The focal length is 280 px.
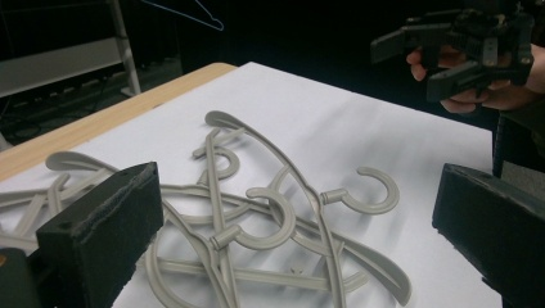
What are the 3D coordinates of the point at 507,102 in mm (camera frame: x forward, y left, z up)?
(312, -267, 58)

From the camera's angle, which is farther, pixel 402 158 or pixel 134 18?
pixel 134 18

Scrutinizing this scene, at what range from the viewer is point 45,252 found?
0.171ft

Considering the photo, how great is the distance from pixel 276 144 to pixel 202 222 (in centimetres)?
17.5

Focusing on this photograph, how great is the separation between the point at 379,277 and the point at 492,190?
0.682ft

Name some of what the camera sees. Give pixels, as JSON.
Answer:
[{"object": "hangers", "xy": [257, 217]}]

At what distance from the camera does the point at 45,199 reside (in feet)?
0.95

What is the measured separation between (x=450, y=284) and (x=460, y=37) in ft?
0.77

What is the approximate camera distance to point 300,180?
0.31 metres

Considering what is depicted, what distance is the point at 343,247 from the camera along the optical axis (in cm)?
26.6

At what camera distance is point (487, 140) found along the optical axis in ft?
1.51

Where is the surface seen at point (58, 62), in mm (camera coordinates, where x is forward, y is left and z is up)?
(1551, 1197, 514)

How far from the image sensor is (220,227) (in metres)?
0.26

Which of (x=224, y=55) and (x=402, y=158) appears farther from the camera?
(x=224, y=55)

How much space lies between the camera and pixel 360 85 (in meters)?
0.91

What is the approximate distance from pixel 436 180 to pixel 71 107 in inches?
81.78

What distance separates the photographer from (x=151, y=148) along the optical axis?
1.254 ft

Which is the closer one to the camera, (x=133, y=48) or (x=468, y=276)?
(x=468, y=276)
